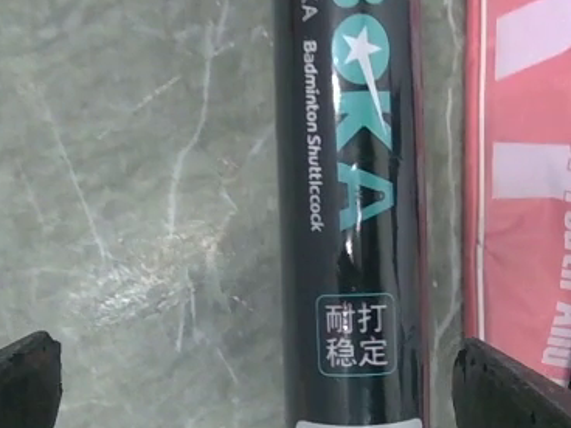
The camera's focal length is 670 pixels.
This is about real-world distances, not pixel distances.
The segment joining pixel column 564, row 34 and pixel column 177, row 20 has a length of 19.0 cm.
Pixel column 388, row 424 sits 27.5 cm from the camera.
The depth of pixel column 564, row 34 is 33.4 cm.
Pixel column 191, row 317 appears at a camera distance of 33.7 cm.
